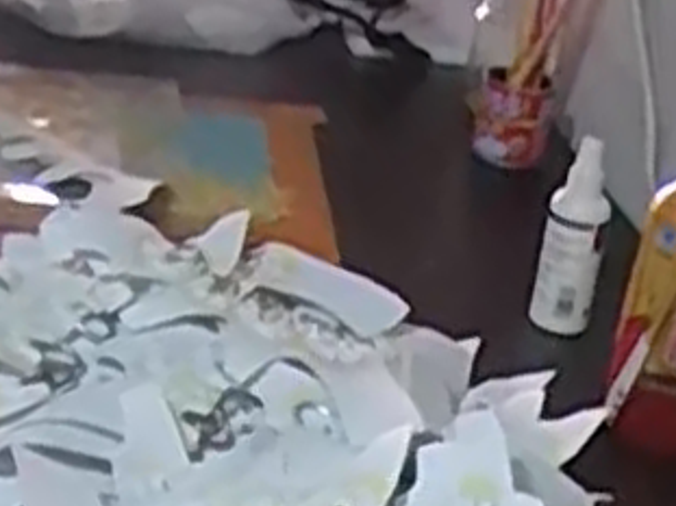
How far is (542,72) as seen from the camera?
1.224 metres

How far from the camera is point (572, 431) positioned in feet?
2.688

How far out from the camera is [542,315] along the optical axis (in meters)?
0.973

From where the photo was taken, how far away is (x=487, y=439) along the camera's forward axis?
0.679 metres

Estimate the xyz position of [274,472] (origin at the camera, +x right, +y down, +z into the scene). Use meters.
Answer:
(-0.029, 0.100, 0.675)

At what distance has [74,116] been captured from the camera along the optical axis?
133.5 cm

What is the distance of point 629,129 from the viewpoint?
1.155 meters

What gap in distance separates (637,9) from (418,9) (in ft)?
1.212

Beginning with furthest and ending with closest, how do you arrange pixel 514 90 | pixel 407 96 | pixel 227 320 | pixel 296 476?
pixel 407 96 → pixel 514 90 → pixel 227 320 → pixel 296 476

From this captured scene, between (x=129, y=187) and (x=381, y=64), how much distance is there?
1.710 feet

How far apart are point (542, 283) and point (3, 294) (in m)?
0.354

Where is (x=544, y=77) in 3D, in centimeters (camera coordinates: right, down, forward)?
(17.4, -14.9, 123.4)

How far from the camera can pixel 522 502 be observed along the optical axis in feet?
2.148

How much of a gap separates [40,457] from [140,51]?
31.17 inches

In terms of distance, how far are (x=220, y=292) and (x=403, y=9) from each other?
0.807m

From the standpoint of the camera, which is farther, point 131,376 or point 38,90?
point 38,90

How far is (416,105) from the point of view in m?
1.490

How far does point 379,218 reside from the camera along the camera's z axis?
5.082 ft

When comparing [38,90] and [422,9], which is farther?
[422,9]

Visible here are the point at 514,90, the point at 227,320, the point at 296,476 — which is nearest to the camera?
the point at 296,476

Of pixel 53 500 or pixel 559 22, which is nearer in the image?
pixel 53 500

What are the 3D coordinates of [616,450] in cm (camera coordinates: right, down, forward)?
(15.6, 11.1, 83.0)

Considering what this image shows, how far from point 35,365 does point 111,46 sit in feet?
2.327
